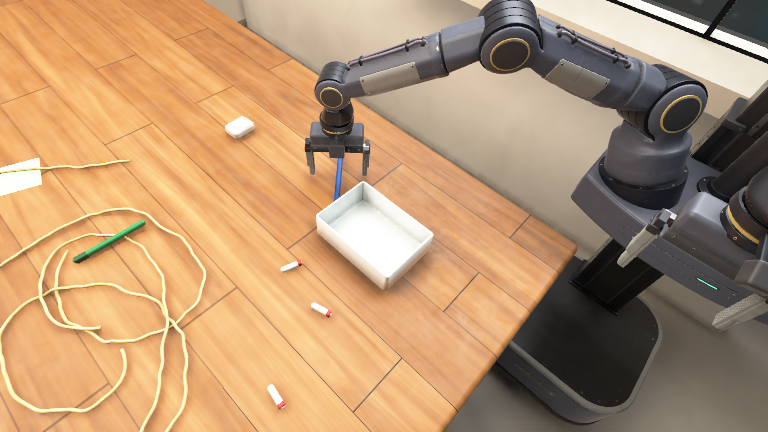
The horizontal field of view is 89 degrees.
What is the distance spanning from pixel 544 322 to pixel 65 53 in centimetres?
168.3

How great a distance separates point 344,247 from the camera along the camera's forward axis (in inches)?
30.48

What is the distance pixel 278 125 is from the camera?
1.03 metres

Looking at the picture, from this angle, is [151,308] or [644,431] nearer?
[151,308]

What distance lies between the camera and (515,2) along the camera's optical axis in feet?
1.94

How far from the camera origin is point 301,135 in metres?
1.02

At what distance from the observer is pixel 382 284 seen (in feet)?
2.45

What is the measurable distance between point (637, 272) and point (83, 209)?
144.4cm

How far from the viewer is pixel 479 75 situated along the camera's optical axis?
1.67 meters

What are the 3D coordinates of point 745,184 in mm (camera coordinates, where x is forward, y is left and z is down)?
(768, -705, -61)

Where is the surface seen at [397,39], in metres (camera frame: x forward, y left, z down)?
(1.865, -0.064, -0.836)

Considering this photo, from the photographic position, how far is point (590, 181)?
0.83m

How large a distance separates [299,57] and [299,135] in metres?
1.73

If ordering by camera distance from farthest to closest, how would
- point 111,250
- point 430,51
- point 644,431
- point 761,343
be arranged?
point 761,343 → point 644,431 → point 111,250 → point 430,51

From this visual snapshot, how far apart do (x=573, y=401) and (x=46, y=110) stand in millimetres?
1652

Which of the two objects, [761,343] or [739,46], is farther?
[761,343]

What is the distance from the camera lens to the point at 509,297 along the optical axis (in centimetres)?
77.7

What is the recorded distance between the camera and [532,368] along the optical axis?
122.3 centimetres

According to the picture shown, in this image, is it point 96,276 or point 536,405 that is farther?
point 536,405

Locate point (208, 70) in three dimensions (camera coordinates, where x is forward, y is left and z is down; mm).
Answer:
(1156, 515, -427)

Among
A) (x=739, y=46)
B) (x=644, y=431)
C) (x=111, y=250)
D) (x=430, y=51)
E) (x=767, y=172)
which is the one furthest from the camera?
(x=644, y=431)

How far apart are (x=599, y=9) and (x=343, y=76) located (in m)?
0.88

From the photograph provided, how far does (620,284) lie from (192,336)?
1.22 meters
